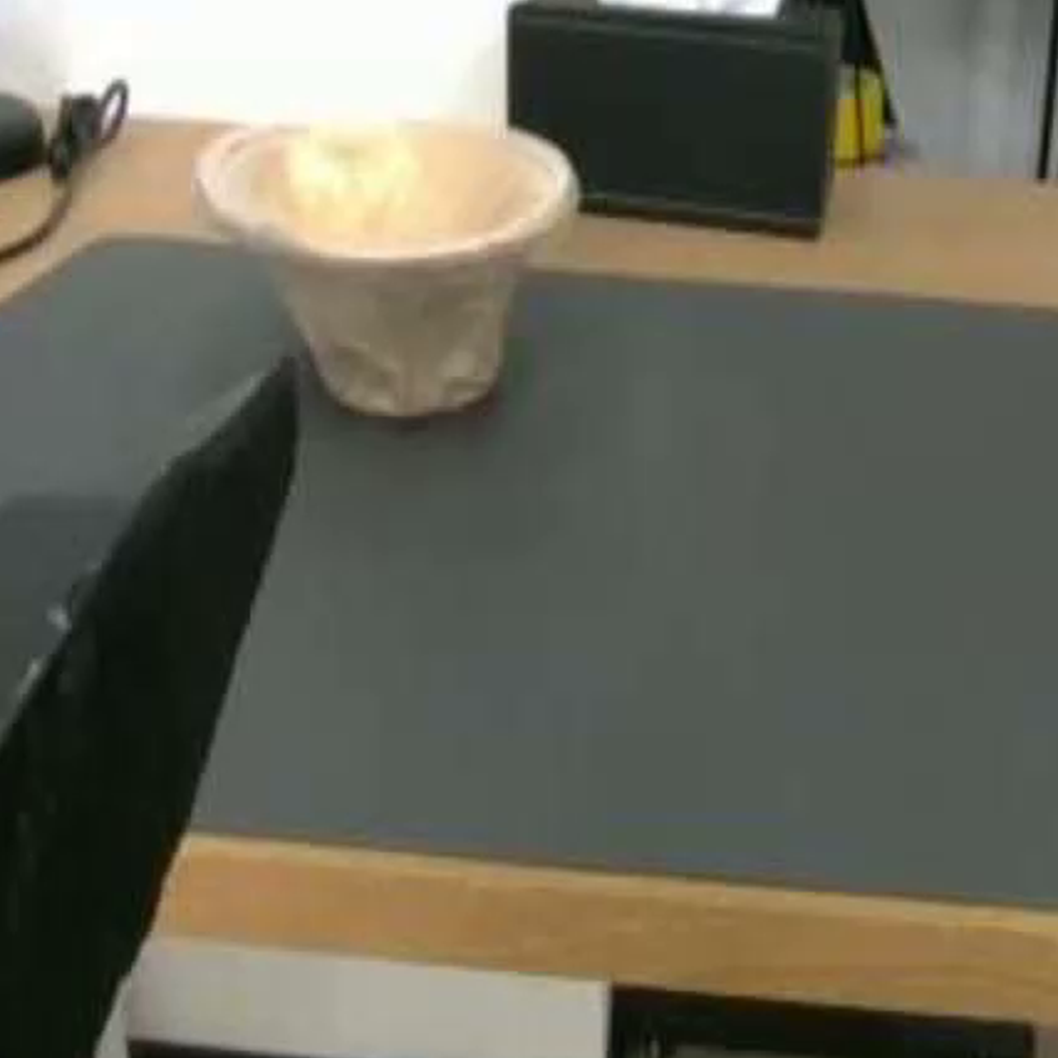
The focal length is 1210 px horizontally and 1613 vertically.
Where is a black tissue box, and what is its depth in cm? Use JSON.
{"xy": [687, 117], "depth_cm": 72.4}
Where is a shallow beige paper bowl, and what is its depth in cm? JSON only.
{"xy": [415, 196], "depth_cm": 57.5}
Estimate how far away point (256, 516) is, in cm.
12.5
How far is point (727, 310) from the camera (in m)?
0.612
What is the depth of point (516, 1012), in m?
1.202
